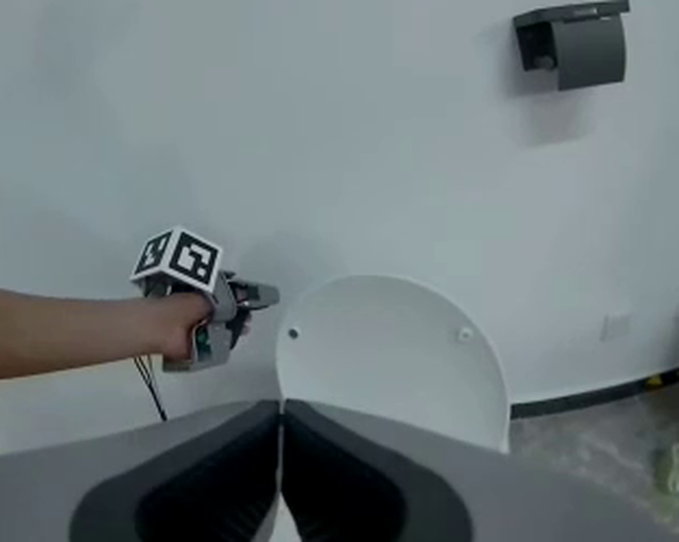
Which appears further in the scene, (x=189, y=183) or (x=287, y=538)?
(x=189, y=183)

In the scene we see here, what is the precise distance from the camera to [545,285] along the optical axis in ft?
2.428

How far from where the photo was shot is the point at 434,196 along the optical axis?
26.09 inches

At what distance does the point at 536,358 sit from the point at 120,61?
4.262 ft

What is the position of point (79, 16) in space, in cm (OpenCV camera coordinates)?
(-58.4, -59.5, 47.9)

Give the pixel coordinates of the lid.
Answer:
[393,360]

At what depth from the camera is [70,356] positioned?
0.767ft

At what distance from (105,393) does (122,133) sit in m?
0.673

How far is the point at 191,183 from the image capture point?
0.709 meters

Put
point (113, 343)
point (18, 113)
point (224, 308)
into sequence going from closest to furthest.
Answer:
point (113, 343)
point (224, 308)
point (18, 113)

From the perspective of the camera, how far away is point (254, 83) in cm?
57.1

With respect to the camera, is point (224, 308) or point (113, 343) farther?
point (224, 308)

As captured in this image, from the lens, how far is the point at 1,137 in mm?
457

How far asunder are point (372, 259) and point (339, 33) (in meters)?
0.477

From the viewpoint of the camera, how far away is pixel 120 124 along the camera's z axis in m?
0.636

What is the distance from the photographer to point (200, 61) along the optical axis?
55.0 centimetres

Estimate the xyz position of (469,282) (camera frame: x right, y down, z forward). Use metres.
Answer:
(0.303, 0.030, 0.762)

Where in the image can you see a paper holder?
(575, 44)

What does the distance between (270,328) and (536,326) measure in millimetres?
720
